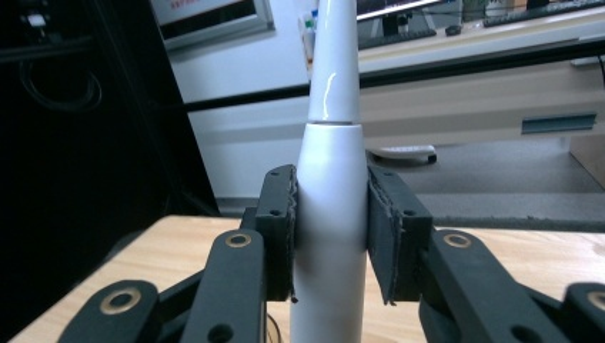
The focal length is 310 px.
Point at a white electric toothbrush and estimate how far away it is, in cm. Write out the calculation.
Pixel: (333, 167)
Endpoints: (297, 170), (365, 173)
Apparent size = √((365 − 297)² + (173 − 170)²) = 68 px
Real size ≈ 2.1 cm
Depth = focal length × real size / apparent size = 310 × 2.1 / 68 = 9.6 cm
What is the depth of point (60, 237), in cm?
118.3
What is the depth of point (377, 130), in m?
1.333
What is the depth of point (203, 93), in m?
1.599
